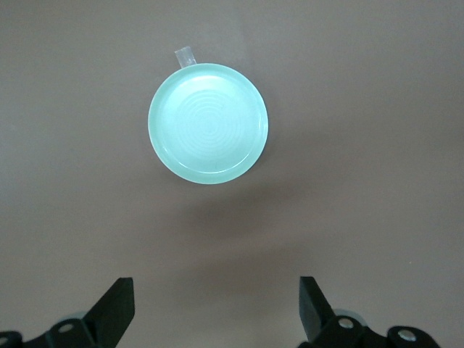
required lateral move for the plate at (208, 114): left
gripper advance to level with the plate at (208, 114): 28.3 cm
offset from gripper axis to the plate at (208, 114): left by 3.0 cm / up by 13.5 cm
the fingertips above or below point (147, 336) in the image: above
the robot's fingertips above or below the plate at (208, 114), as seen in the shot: below
